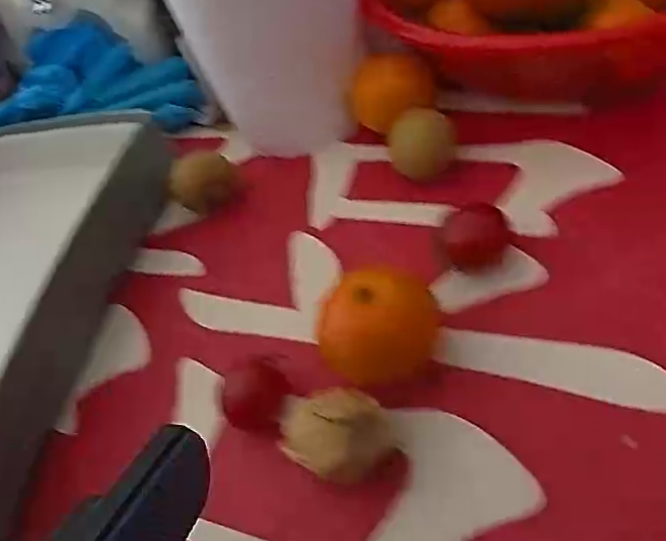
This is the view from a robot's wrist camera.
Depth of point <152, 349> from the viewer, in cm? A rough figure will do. That's 24 centimetres.
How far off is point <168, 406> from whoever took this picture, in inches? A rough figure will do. Maybe 9 inches.
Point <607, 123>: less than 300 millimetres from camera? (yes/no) Yes.
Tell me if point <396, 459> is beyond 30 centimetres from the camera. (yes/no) No.
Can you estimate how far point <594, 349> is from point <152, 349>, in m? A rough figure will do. Best guess: 0.16 metres.
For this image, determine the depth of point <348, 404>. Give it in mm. Its depth is about 167 millimetres.
